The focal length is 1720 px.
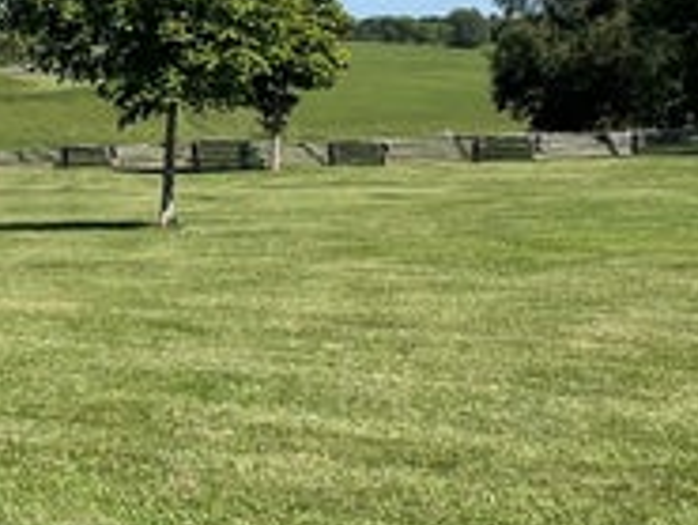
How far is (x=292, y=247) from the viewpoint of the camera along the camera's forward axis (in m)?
23.3

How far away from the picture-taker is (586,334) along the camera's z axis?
14039mm

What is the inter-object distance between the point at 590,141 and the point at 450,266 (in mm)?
36613

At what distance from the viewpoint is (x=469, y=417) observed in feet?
33.7

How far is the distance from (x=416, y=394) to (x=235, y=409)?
1.28 meters

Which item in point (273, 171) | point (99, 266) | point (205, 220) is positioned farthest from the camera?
point (273, 171)

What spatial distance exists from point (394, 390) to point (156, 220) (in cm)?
1870

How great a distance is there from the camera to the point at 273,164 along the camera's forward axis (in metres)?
54.8

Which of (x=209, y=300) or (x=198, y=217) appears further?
(x=198, y=217)

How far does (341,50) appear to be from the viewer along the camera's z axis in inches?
1013

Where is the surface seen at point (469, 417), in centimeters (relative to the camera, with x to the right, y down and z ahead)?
(68, 90, 1027)

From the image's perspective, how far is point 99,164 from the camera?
59.1 metres

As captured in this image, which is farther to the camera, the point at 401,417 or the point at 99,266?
the point at 99,266

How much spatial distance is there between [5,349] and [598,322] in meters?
5.08

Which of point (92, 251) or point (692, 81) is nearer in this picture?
point (92, 251)

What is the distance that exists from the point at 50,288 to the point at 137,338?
4011mm

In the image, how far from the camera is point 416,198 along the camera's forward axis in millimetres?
36498

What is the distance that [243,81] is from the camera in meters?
24.4

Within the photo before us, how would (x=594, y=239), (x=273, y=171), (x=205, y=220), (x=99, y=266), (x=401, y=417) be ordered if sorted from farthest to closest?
1. (x=273, y=171)
2. (x=205, y=220)
3. (x=594, y=239)
4. (x=99, y=266)
5. (x=401, y=417)

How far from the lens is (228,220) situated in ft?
97.8

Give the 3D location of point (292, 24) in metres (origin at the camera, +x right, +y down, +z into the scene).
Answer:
(-0.82, -3.40, 24.58)

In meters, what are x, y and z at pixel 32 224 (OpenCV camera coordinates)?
(-5.56, -0.65, 29.76)

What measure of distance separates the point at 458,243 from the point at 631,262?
3656 millimetres
